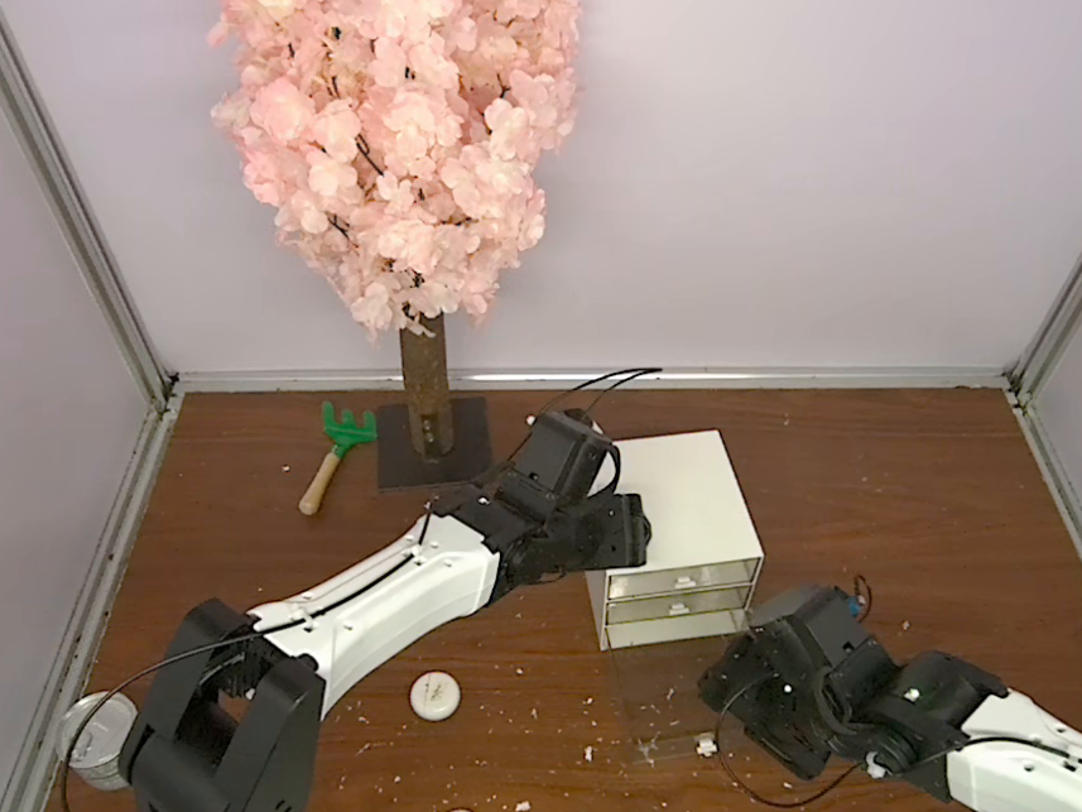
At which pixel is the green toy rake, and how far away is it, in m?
(344, 433), 1.186 m
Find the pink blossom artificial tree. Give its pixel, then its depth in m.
(398, 89), 0.666 m
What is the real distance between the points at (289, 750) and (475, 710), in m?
0.47
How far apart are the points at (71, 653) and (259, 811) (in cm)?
67.1
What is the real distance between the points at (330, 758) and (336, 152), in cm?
57.3
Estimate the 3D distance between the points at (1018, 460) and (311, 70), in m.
0.96
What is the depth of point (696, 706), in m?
0.94
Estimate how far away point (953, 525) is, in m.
1.09
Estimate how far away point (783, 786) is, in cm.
88.5
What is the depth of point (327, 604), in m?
0.54
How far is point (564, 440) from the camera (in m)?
0.70
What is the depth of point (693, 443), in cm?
96.4
